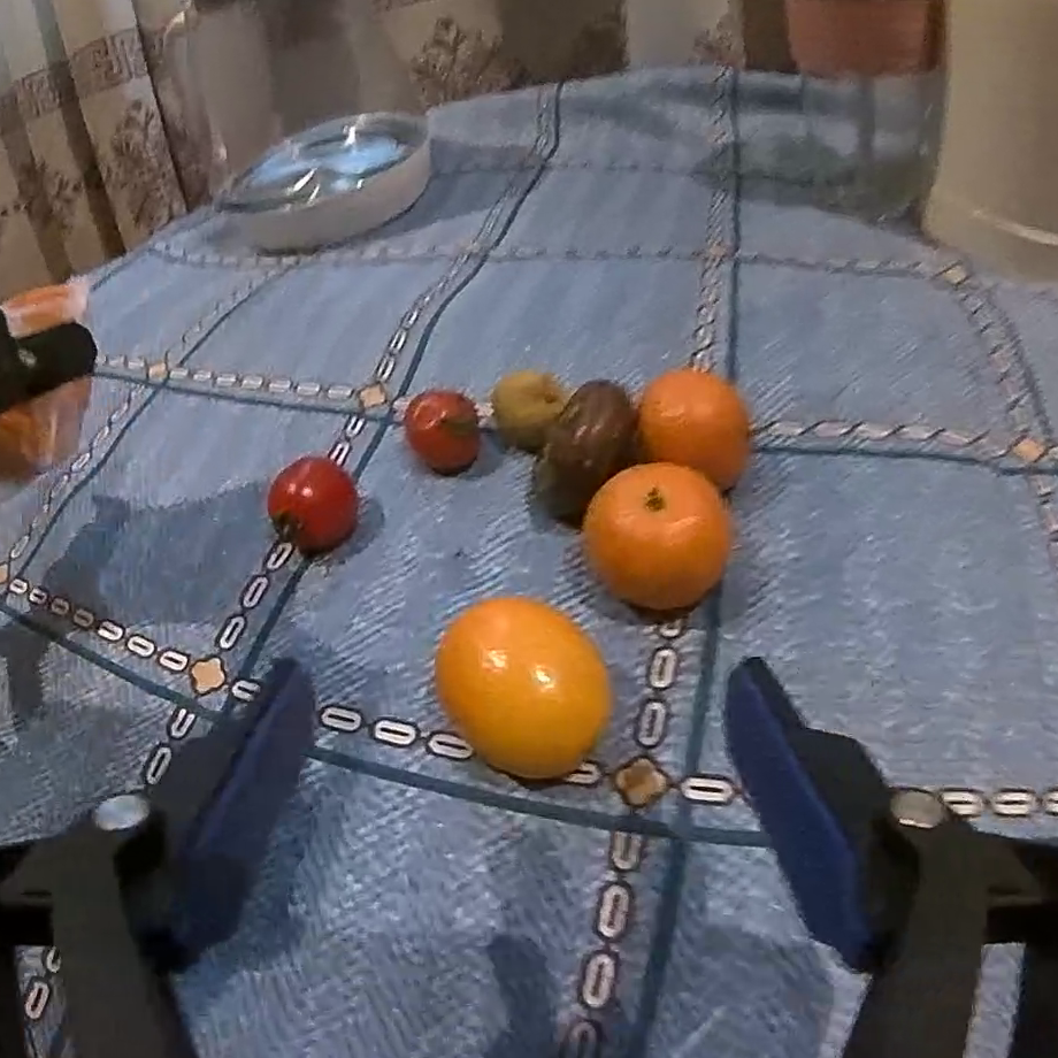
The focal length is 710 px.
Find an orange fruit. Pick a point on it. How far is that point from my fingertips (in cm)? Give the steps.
Where the fingertips would meet: pixel (518, 684), depth ≈ 12.9 cm
Orange fruit: pixel (658, 527), depth ≈ 17.5 cm
Forward = object depth - fingertip depth = 17.5 - 12.9 = 4.6 cm
Right of the fingertips ≈ 3.5 cm
Down from the fingertips ≈ -2.7 cm
Distance = sqrt(forward^2 + right^2 + down^2) = sqrt(4.6^2 + 3.5^2 + (-2.7)^2) = 6.4 cm
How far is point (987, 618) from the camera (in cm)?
16.5
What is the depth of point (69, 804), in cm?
16.2
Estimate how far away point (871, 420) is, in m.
0.23
